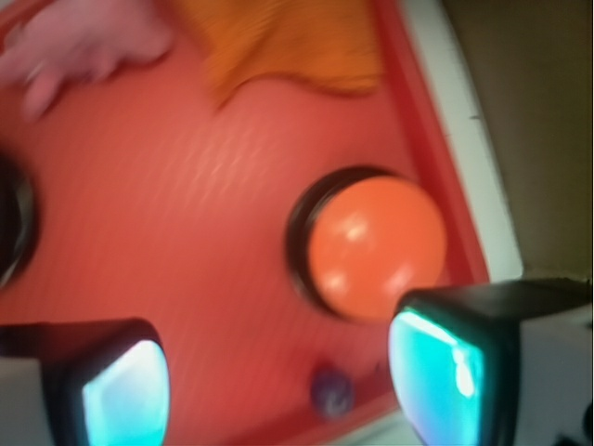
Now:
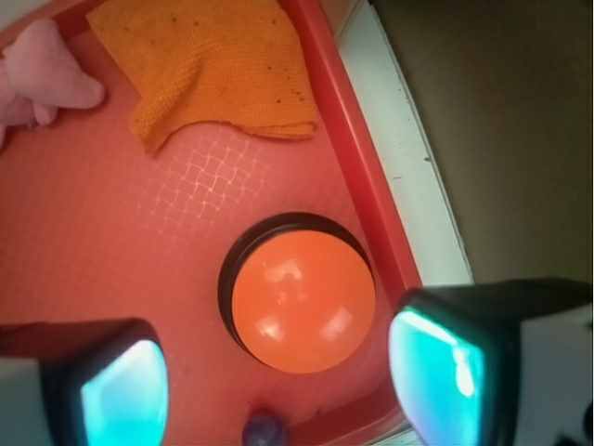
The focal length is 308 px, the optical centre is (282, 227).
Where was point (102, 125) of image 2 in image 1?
[166, 76]
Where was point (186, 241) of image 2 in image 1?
[254, 194]
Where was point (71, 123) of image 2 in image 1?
[133, 73]
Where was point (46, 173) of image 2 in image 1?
[106, 125]
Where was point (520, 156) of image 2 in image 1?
[570, 109]
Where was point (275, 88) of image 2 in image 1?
[350, 38]
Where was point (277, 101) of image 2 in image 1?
[350, 52]
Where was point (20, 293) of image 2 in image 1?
[78, 253]
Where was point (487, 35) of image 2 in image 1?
[542, 1]
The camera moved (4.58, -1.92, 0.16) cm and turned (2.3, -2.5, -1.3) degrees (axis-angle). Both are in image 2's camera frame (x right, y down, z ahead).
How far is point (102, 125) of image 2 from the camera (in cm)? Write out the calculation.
Match in image 1: (166, 76)
Lens distortion: too large to triangulate
Estimated depth ≈ 16.3 cm
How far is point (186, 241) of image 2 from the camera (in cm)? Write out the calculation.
Match in image 1: (254, 194)
Lens distortion: small
Corrected for the turn = (254, 194) rotated by (-2.3, 2.5, 1.3) degrees = (268, 206)
Shift in x = 268 - 186 = 82 px
Pixels from centre = 268 - 282 = -14 px
Depth = (focal length · move right - pixels from centre · move ahead) / shift = (308 · 4.58 - (-14) · 0.16) / 82 = (1410.64 - (-2.24)) / 82 = 1412.88 / 82 = 17.2 cm
